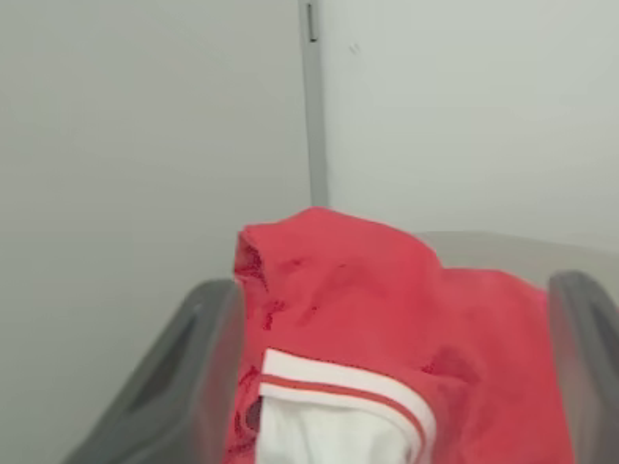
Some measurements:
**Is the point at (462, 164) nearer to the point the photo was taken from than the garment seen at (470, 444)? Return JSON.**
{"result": false}

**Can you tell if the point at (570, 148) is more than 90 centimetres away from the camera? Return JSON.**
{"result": false}

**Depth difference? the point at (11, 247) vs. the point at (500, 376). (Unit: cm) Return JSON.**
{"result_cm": 23.8}

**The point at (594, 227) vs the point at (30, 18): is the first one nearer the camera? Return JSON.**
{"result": false}

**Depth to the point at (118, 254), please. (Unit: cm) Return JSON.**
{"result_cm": 59.9}

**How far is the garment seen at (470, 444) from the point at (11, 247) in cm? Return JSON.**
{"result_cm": 35.2}

